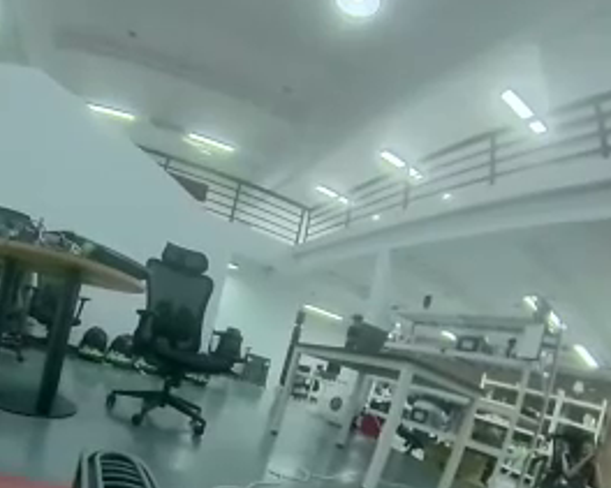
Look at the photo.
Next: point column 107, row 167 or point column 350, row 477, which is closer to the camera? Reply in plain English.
That's point column 350, row 477.
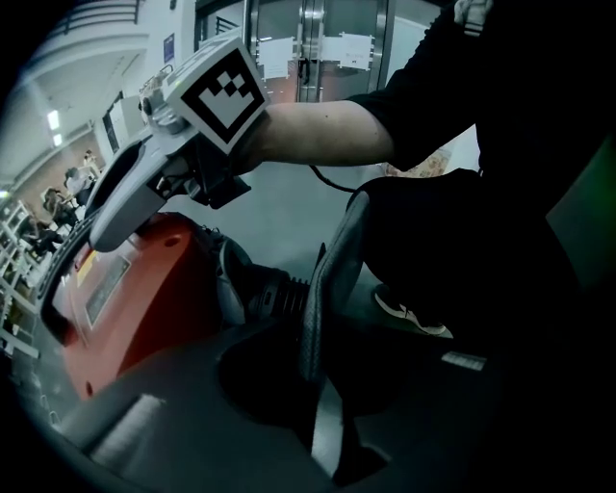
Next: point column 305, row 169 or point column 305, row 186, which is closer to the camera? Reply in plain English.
That's point column 305, row 186.
